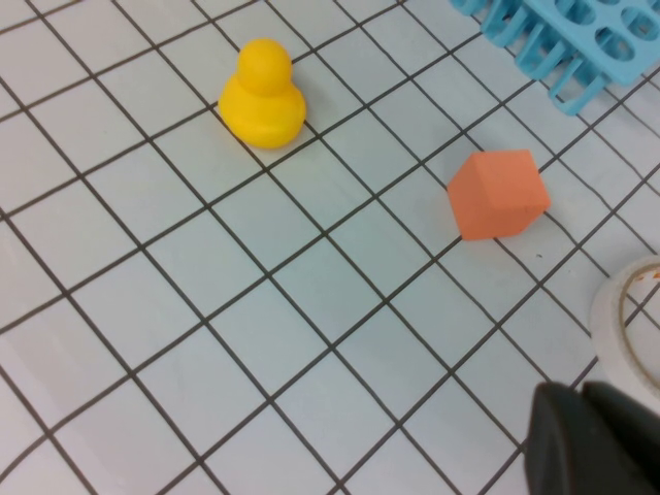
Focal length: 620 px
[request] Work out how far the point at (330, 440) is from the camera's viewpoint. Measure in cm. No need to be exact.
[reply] 29 cm.
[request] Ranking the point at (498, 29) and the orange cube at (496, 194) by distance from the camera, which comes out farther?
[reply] The point at (498, 29).
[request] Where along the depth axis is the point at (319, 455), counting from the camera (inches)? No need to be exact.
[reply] 11 in.
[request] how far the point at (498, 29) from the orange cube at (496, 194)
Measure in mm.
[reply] 169 mm.
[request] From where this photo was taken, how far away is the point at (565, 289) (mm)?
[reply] 361 mm.
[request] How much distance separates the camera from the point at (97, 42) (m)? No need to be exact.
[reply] 0.36 m.
